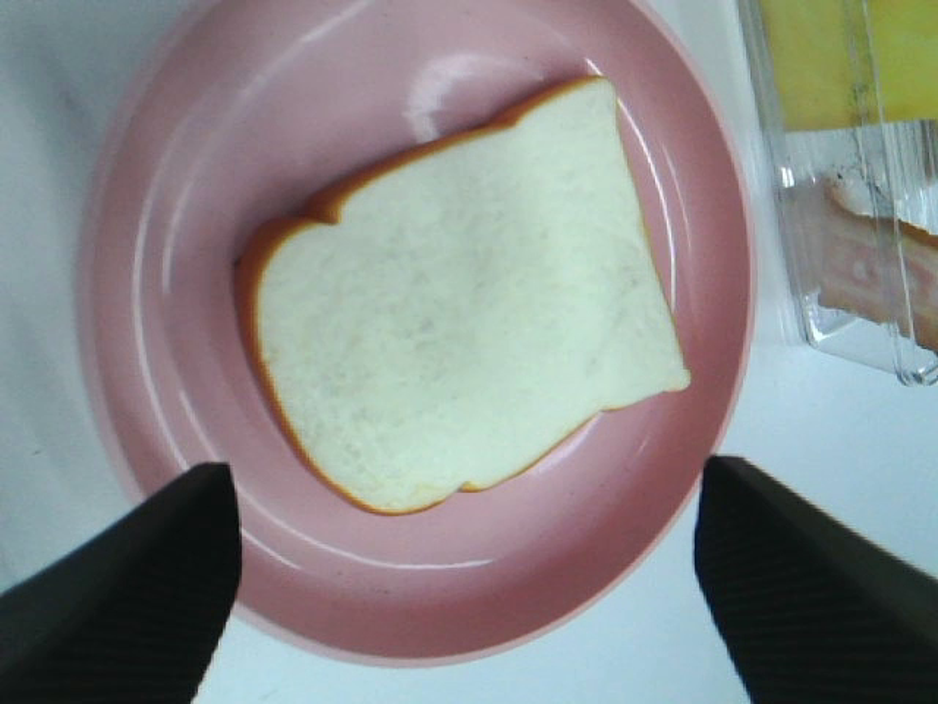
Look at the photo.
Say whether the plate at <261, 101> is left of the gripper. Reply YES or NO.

YES

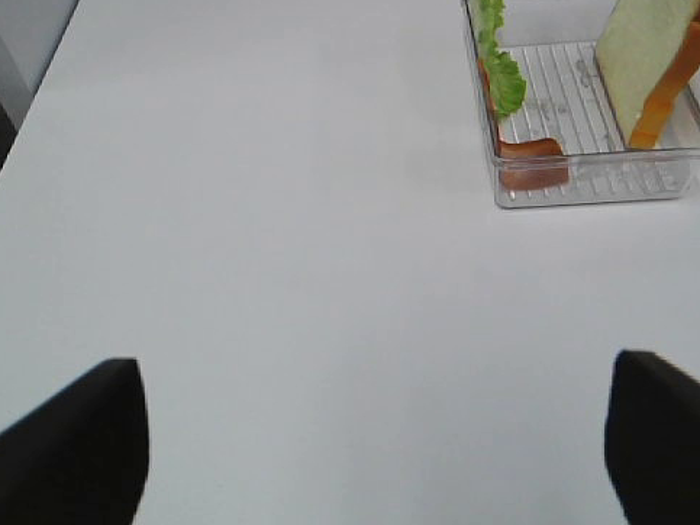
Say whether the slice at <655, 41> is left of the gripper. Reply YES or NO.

NO

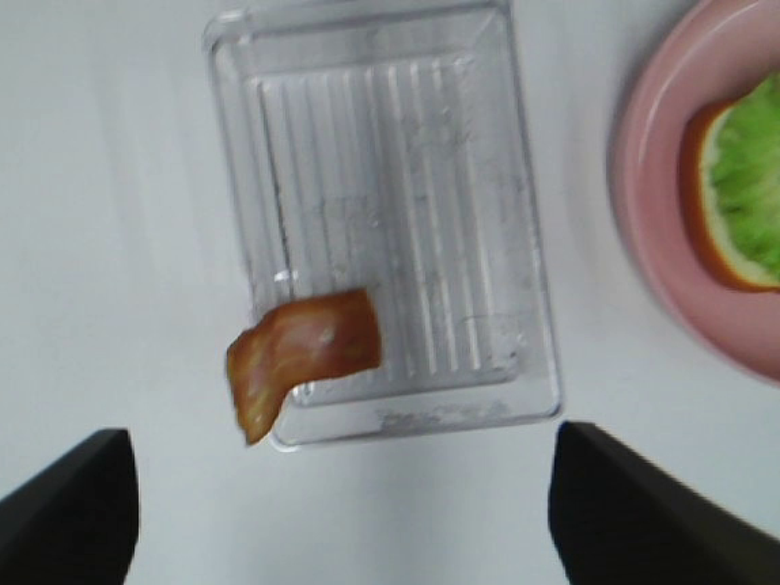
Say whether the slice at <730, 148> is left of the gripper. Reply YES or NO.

NO

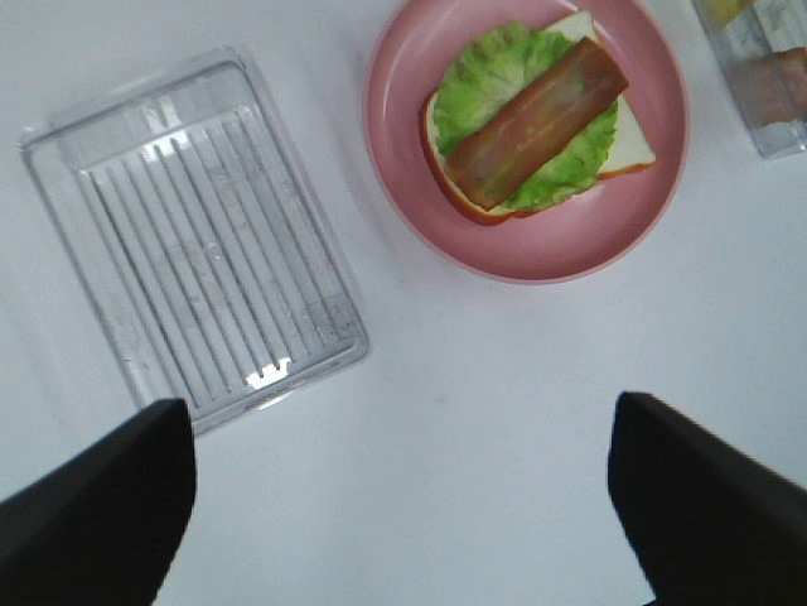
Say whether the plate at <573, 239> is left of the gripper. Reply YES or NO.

NO

